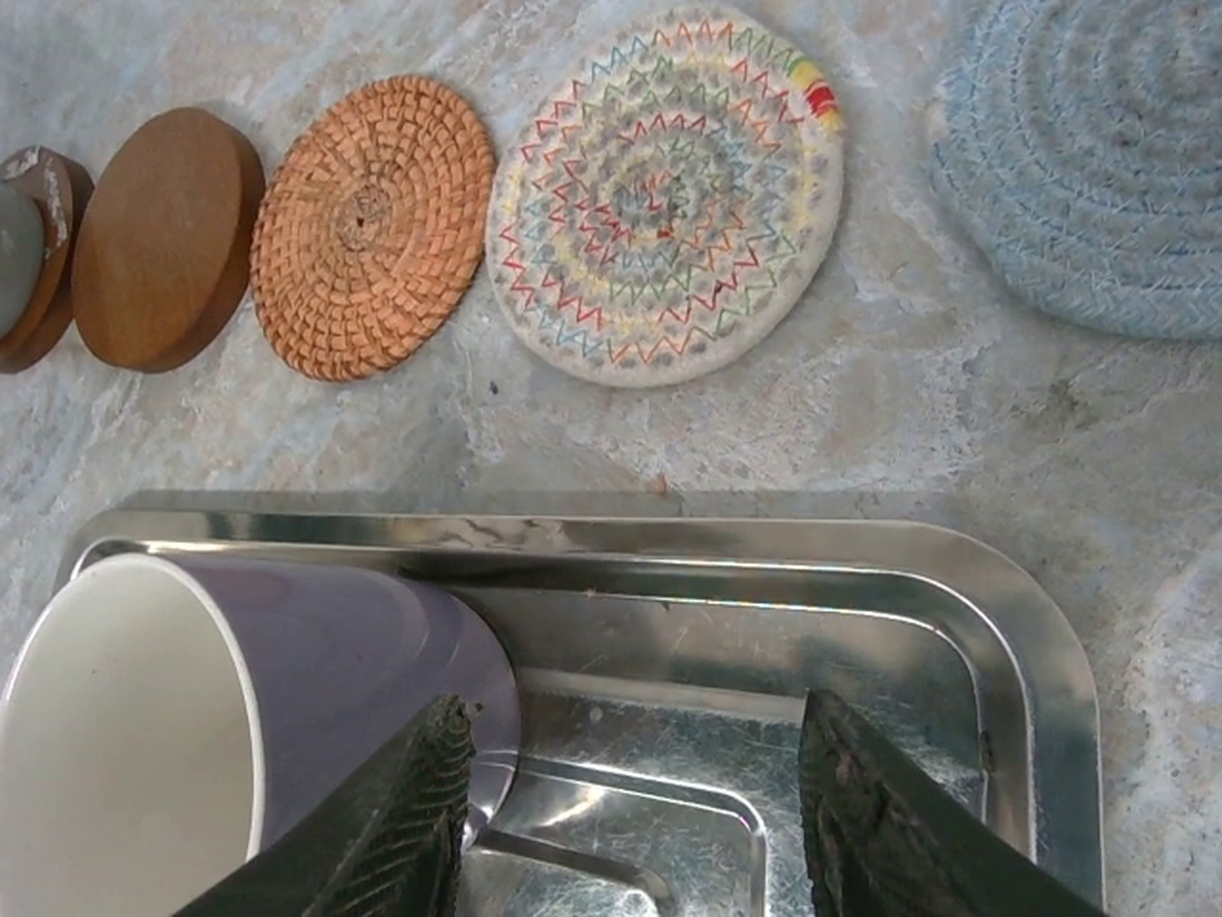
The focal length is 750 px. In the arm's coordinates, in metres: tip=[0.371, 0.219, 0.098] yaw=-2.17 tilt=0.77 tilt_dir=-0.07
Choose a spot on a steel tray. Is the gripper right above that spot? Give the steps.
Steel tray: at (764, 595)
Where the gripper would land: (802, 674)
Gap right in the picture: about -0.008 m
Gap up in the picture: about 0.017 m
Picture right, in the arm's axes = (cos(yaw), sin(yaw)) = (cos(-2.17), sin(-2.17)) = (-0.564, -0.826)
Picture up, in the arm's axes = (-sin(yaw), cos(yaw)) = (0.826, -0.564)
Move = gap right * picture right + gap up * picture up = -0.008 * (-0.564, -0.826) + 0.017 * (0.826, -0.564) = (0.019, -0.003) m
Target = tip + move = (0.371, 0.219) + (0.019, -0.003) = (0.390, 0.216) m
Distance to move = sqrt(0.019^2 + (-0.003)^2) = 0.019 m
Lined up (within 0.02 m)? 0.019 < 0.02, so yes
